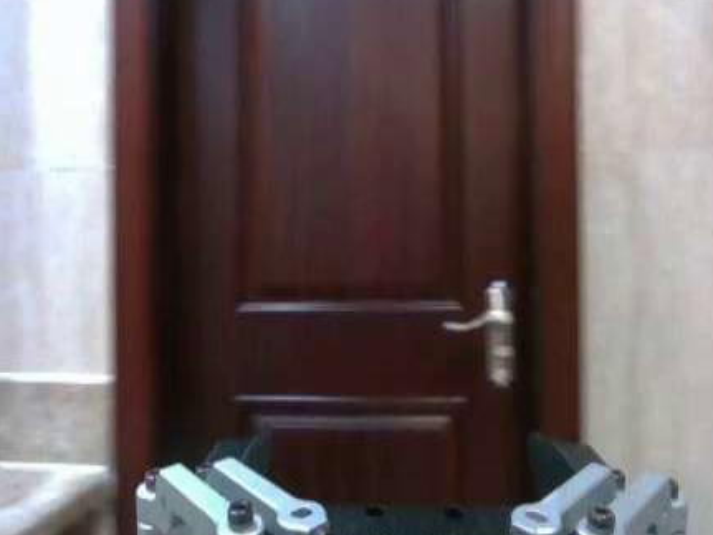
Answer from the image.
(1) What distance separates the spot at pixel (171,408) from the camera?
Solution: Close to 1042 mm.
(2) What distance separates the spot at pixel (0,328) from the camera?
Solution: Close to 1027 mm.
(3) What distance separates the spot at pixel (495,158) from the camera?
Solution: Close to 1018 mm.
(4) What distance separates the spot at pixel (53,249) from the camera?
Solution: Close to 1022 mm.
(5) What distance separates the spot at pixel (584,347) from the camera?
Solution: Close to 899 mm.
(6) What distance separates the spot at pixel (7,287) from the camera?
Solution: Close to 1028 mm.
